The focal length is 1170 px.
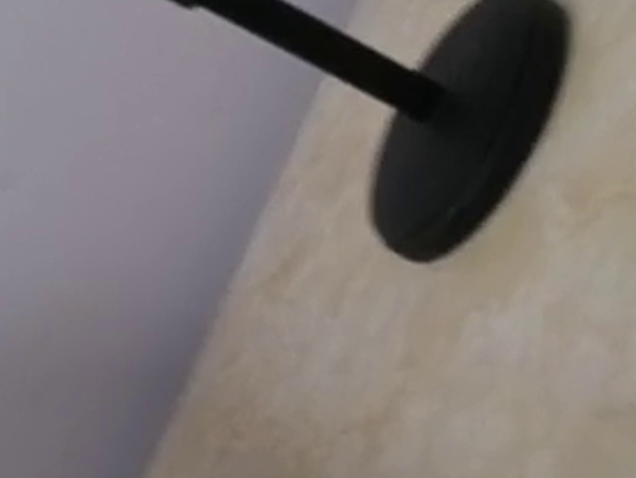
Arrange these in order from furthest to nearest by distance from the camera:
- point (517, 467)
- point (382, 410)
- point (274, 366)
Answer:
point (274, 366) > point (382, 410) > point (517, 467)

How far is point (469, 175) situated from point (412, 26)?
198 mm

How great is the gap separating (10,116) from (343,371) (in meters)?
0.317

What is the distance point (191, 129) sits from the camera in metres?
0.718

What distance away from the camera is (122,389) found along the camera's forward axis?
71.7 cm

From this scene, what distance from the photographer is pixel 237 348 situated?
621 millimetres

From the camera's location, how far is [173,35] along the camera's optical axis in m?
0.712

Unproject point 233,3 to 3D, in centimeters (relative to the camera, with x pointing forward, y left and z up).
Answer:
(41.6, 3.0, 8.4)

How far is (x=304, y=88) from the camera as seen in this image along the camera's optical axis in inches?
28.98

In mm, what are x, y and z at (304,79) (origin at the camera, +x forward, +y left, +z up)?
(736, 9, 100)

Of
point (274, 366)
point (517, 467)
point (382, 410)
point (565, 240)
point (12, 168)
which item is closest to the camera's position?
point (517, 467)

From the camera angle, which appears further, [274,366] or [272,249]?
[272,249]

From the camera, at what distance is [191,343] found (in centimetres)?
72.7

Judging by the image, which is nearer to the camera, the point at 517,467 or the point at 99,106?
the point at 517,467

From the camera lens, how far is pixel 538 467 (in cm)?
31.2

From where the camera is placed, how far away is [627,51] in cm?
36.8

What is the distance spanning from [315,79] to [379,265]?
0.278m

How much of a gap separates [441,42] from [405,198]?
75mm

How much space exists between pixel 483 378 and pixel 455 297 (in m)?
0.049

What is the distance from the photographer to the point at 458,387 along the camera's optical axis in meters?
0.374

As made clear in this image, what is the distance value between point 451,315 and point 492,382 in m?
0.052

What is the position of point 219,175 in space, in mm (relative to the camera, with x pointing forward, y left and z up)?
(725, 61, 39)

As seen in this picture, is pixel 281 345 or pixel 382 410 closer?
pixel 382 410
